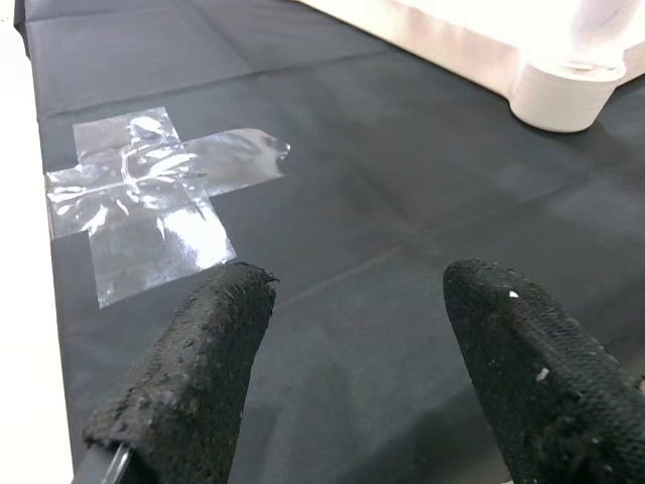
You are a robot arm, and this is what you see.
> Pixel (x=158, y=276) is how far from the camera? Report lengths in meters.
0.180m.
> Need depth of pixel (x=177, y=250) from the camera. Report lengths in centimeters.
19.1cm.
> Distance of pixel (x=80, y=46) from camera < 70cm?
Yes.
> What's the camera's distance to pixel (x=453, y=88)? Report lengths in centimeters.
30.8cm.
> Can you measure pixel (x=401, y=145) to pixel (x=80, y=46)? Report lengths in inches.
11.3in.
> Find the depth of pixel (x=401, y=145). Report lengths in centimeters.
25.3cm.
